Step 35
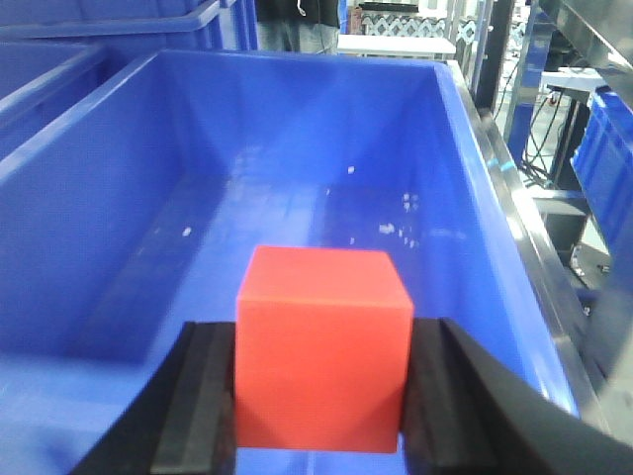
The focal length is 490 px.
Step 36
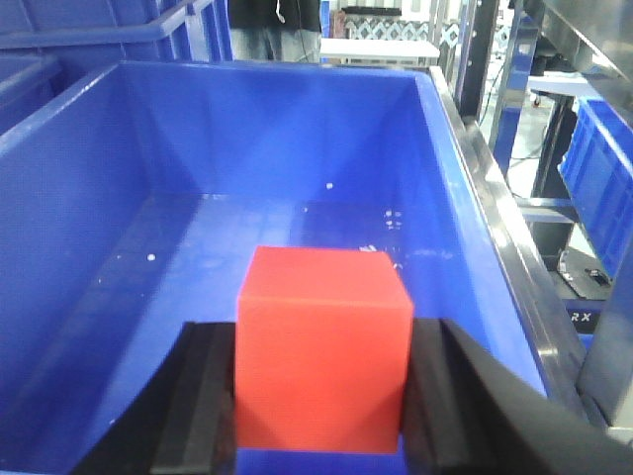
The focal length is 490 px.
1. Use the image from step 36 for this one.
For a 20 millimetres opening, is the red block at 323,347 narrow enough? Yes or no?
No.
